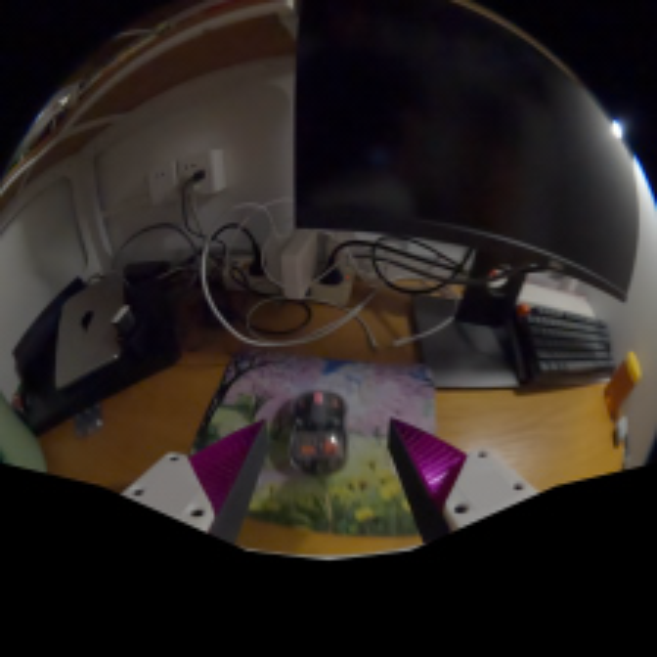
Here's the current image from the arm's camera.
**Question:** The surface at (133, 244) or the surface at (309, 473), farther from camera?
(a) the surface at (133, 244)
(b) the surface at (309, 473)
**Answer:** a

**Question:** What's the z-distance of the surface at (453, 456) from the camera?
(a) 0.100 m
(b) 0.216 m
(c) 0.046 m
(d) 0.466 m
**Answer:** a

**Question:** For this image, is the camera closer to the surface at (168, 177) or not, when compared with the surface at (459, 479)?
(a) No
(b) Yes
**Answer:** a

